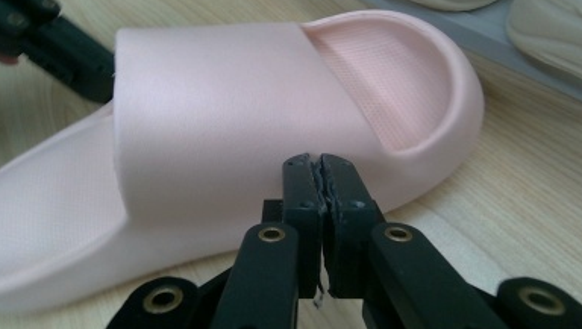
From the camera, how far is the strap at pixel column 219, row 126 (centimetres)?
The camera is separated from the strap at pixel column 219, row 126 by 12.0cm.
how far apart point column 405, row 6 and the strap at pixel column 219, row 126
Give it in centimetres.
Point column 405, row 6 and the strap at pixel column 219, row 126 are 13.7cm apart.
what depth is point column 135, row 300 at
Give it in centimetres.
The distance between the lens and point column 135, row 300 is 5.7cm.
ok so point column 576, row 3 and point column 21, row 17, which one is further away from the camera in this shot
Given point column 576, row 3 and point column 21, row 17, the farther one from the lens is point column 21, row 17.
